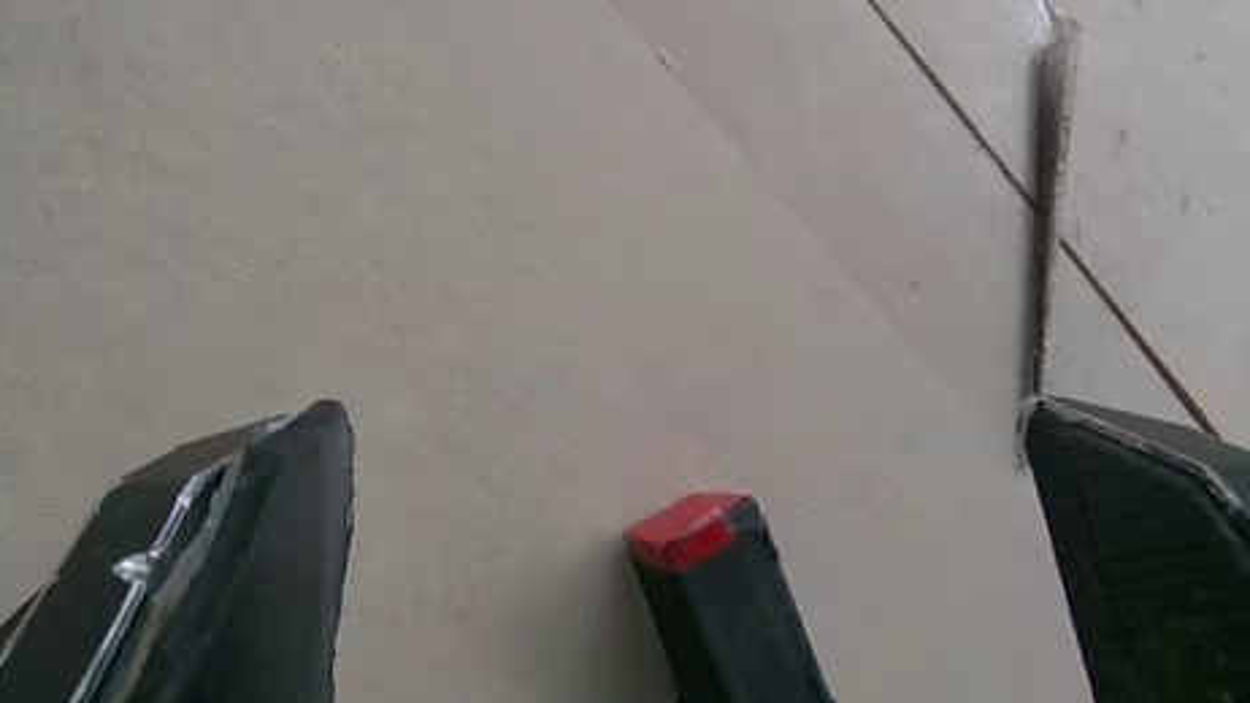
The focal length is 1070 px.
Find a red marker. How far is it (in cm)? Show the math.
Location: (729, 612)
Endpoints: (664, 646), (793, 598)
Span in the image = √((793 - 664)² + (646 - 598)²) = 138 px
Actual span ≈ 1.9 cm
Depth = focal length × actual span / span in the image = 1070 × 1.9 / 138 = 14.7 cm
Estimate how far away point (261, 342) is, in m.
0.14
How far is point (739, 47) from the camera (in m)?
0.16
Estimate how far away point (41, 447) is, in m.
0.13
